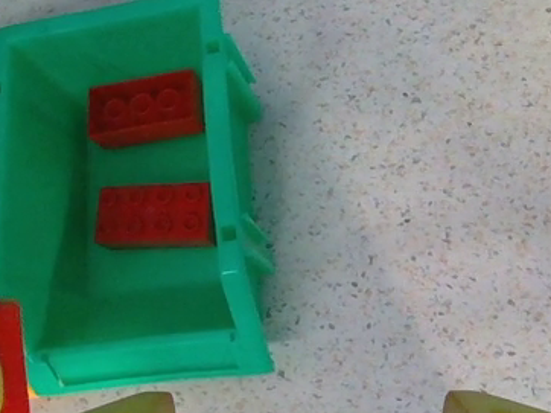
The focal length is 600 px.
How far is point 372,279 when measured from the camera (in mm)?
308

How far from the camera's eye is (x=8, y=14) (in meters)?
0.415

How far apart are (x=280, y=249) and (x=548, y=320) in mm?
139

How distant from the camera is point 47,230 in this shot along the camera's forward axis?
0.315 m

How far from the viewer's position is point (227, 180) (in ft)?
0.839

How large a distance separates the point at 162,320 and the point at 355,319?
104 millimetres

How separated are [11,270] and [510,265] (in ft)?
0.788

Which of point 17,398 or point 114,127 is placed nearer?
point 17,398

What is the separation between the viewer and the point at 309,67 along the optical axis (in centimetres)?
35.0

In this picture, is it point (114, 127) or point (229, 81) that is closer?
point (229, 81)

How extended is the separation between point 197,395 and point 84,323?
0.074 m

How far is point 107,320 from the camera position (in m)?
0.331

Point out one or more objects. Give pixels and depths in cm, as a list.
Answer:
- green container (38,288): 29.6 cm

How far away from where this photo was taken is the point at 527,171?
0.304m

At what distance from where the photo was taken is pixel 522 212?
299 millimetres

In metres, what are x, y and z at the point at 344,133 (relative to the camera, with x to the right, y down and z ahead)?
(0.039, -0.041, 0.334)

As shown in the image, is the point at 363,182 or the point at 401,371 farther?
the point at 363,182

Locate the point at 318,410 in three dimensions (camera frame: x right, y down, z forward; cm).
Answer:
(2.2, 10.2, 29.7)
